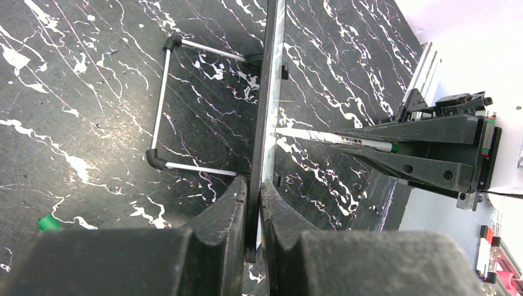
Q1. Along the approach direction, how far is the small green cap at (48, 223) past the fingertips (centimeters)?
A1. 1.5 centimeters

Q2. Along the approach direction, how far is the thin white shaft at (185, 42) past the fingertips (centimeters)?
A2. 23.0 centimeters

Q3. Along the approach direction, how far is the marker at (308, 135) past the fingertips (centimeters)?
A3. 11.1 centimeters

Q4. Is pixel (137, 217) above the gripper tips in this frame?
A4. No

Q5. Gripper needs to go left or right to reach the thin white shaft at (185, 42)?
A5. Left

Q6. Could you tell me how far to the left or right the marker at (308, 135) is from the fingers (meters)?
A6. 0.057 meters to the right

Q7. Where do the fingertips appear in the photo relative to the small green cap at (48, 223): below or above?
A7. Above

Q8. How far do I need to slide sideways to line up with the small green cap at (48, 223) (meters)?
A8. 0.178 meters to the left

